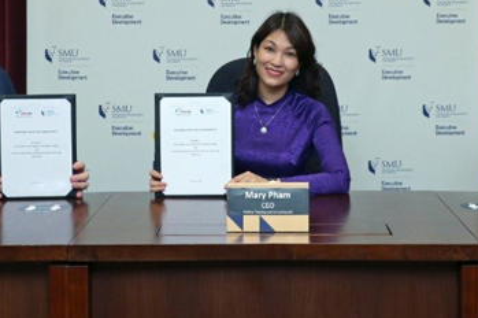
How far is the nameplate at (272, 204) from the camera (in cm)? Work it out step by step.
Opposite edges: (225, 207), (309, 207)
Actual size ≈ 19.8 cm
Apparent size = 309 − 225 = 84 px
Focal length ≈ 820 px
Depth = focal length × actual size ÷ apparent size = 820 × 19.8 ÷ 84 = 193.3 cm
